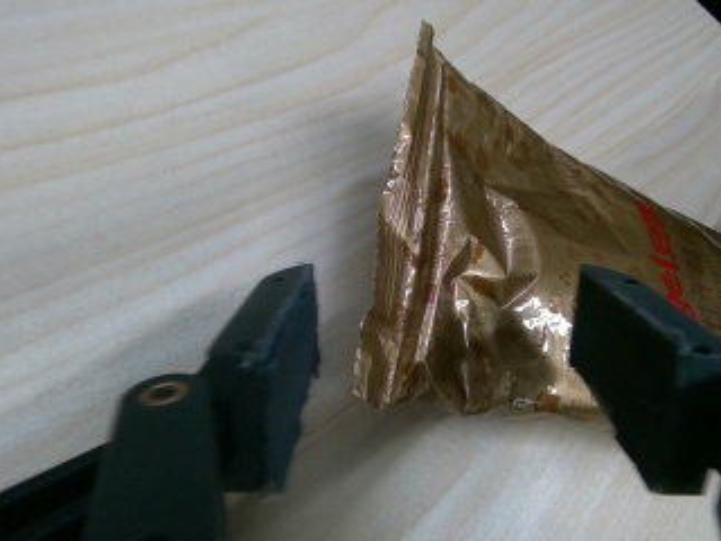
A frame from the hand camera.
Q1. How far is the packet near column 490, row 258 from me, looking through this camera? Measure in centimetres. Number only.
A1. 11.1

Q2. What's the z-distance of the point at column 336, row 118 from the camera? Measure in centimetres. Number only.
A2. 15.6

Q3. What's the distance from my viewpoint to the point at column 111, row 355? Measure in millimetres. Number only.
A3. 106

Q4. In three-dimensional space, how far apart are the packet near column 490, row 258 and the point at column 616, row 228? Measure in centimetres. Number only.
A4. 4.7

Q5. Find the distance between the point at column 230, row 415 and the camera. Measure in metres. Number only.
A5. 0.067

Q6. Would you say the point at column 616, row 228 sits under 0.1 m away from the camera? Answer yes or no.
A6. No.

